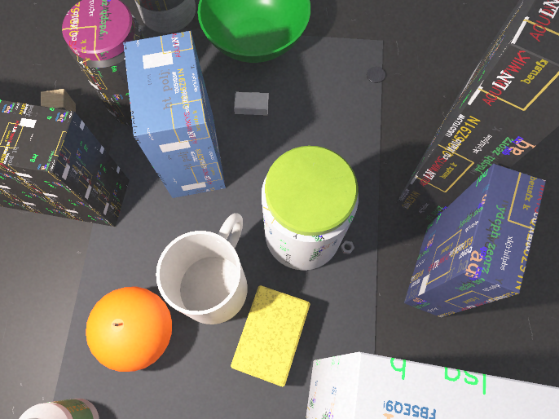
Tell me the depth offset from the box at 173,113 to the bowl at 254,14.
roughly 221 mm
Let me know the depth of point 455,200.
roughly 448 mm
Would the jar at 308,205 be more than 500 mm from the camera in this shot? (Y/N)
N
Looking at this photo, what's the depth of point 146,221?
roughly 534 mm
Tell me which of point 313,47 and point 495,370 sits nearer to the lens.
point 495,370
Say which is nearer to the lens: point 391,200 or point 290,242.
point 290,242
